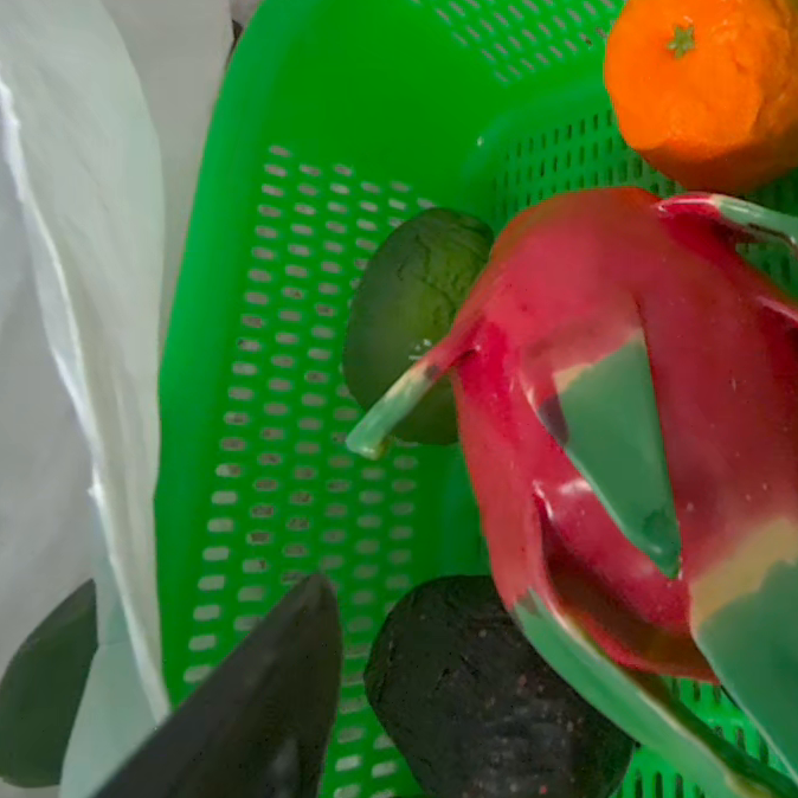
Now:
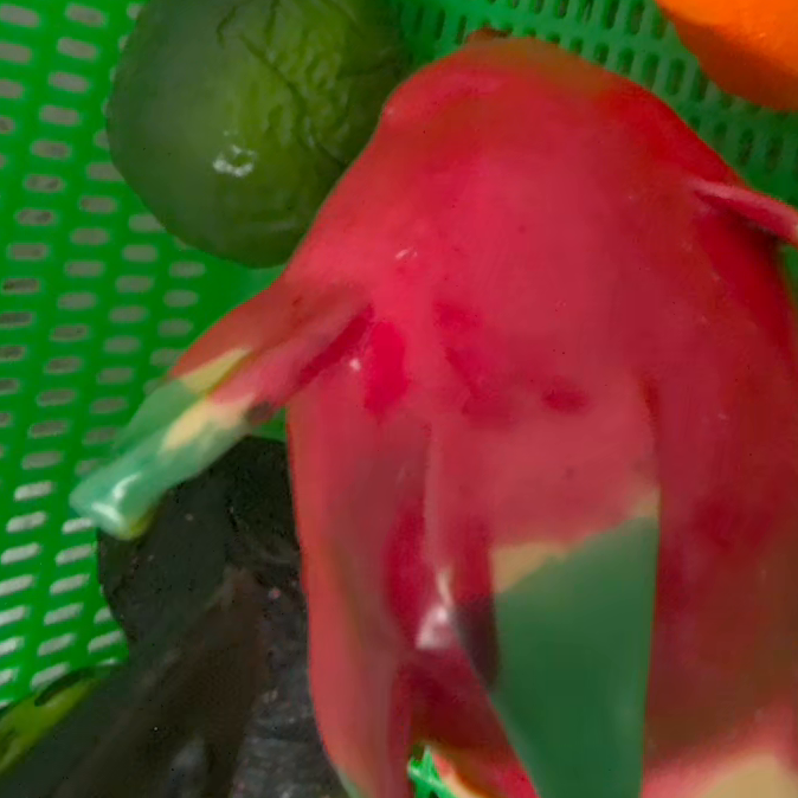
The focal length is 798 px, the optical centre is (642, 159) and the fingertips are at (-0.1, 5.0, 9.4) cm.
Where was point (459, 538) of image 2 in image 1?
[536, 375]
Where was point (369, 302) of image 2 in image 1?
[483, 312]
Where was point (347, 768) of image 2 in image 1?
[510, 574]
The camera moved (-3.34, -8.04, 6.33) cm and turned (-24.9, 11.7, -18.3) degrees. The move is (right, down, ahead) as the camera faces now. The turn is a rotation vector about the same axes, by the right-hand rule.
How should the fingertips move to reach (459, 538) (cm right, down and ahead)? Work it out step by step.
Match in image 1: (536, 375)
Lens distortion: small
Without the rotation = (536, 375) rotated by (24.9, -11.7, 18.3) degrees = (356, -45)
Disparity in y = -45 - 538 = -583 px
Pixels from centre = -45 - 159 = -204 px
Depth = (focal length · move down - pixels from centre · move ahead) / disparity = (798 · (-8.04) - (-204) · 6.33) / (-583) = (-6415.92 - (-1291.32)) / (-583) = -5124.6 / (-583) = 8.8 cm
Right of the camera ≈ -2.0 cm
Down from the camera ≈ 3.9 cm
From the fingertips = (right, down, depth) - fingertips = (-2.0, 3.9, 8.8) - (-0.1, 5.0, 9.4) = (-1.9, -1.1, -0.6) cm
Between the fingers? maybe
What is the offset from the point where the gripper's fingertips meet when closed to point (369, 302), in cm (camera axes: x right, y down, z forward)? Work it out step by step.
Match in image 1: (483, 312)
Lens distortion: small
Without the rotation = (483, 312) rotated by (24.9, -11.7, 18.3) degrees = (311, -130)
Disparity in y = -130 - 302 = -432 px
Pixels from centre = -130 - 159 = -289 px
Depth = (focal length · move down - pixels from centre · move ahead) / disparity = (798 · (-8.04) - (-289) · 6.33) / (-432) = (-6415.92 - (-1829.37)) / (-432) = -4586.55 / (-432) = 10.6 cm
Right of the camera = (x - centre x) · depth / focal length = (369 - 642) · 10.6 / 798 = -3.6 cm
Down from the camera = (y - centre y) · depth / focal length = (302 - 159) · 10.6 / 798 = 1.9 cm
From the fingertips = (right, down, depth) - fingertips = (-3.6, 1.9, 10.6) - (-0.1, 5.0, 9.4) = (-3.5, -3.1, 1.2) cm
Between the fingers? no
